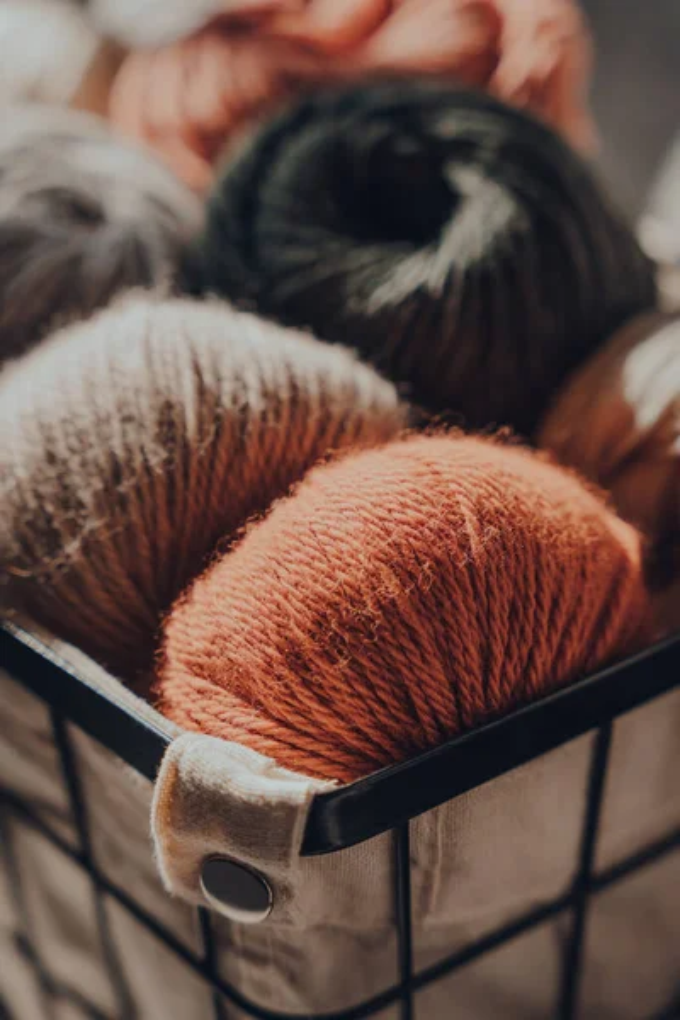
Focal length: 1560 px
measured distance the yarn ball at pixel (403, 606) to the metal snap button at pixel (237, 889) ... 2 in
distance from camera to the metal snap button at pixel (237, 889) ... 11 in
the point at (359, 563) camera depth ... 11 in
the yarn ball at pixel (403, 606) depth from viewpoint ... 11 in
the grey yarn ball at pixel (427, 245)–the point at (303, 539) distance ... 4 in
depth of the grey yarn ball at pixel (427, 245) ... 15 in
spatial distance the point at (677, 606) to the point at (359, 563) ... 4 in
